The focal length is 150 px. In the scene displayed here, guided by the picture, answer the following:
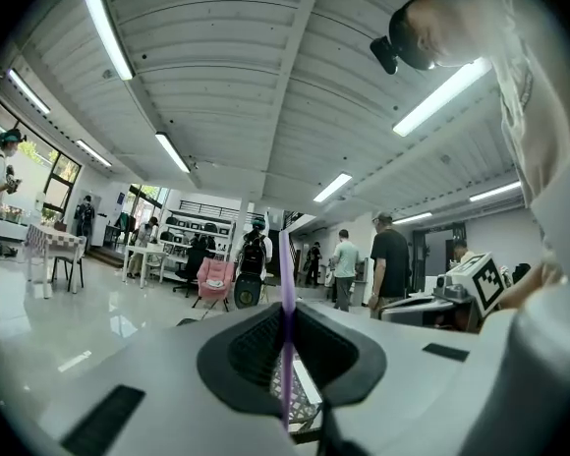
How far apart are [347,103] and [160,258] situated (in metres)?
4.64

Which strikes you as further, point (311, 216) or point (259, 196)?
point (311, 216)

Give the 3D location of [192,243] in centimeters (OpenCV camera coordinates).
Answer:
(-227.9, 36.6, 330.0)

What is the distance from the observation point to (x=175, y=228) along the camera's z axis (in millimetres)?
3281

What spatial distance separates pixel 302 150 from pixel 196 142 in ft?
6.34

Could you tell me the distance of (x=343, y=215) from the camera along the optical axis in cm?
465.0

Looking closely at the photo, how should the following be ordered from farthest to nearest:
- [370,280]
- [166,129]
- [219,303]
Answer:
[370,280] > [219,303] > [166,129]

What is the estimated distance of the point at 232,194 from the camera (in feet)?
13.69

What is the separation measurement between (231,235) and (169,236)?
1.61 m

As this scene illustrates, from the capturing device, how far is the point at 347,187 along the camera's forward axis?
3.17 meters

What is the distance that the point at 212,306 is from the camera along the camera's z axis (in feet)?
7.88

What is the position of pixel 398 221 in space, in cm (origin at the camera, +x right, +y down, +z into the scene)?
(310.7, -18.9, 346.1)

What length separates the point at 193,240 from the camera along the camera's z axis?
336.3 centimetres

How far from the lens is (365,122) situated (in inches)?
60.36

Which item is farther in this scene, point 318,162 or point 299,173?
point 299,173

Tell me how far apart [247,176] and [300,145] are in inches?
63.14

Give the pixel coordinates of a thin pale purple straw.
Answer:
(286, 285)

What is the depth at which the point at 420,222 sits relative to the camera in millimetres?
3995
